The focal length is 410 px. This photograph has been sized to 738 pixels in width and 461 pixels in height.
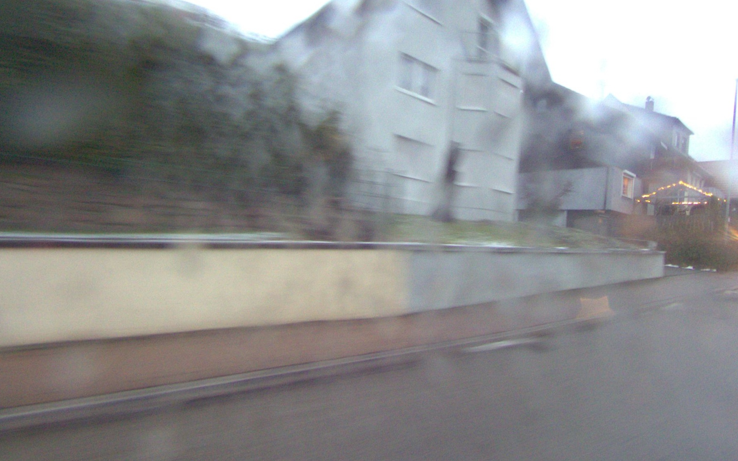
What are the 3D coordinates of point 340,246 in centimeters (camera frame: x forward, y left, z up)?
(626, 44, -24)

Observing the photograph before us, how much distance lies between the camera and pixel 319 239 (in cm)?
639

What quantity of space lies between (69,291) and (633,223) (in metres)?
22.2

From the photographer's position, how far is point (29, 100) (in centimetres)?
614

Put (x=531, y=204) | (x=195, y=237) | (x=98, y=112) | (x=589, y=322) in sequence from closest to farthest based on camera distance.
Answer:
(x=195, y=237) → (x=98, y=112) → (x=589, y=322) → (x=531, y=204)

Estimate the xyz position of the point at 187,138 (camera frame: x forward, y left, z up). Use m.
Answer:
(6.94, 3.08, 1.49)

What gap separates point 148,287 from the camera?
5.19 meters

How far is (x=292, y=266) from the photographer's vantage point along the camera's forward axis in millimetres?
5921

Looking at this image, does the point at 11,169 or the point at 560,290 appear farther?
the point at 560,290

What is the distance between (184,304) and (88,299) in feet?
3.43

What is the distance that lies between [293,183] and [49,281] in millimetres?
5567

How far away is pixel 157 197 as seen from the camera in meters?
7.11

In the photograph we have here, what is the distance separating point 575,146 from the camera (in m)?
23.5

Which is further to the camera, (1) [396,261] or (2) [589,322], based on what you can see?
(2) [589,322]

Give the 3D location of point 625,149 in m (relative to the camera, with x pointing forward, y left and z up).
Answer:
(22.85, -14.49, 4.43)

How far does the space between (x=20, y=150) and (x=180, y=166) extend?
2.21 meters

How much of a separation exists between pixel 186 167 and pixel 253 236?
182 cm

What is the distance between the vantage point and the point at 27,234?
5.34 meters

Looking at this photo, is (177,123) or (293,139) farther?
(293,139)

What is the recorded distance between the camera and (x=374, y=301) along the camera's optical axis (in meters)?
6.40

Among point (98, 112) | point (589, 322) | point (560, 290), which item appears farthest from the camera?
point (560, 290)

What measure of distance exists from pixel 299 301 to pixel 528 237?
6862 mm

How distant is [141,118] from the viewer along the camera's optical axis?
22.0ft
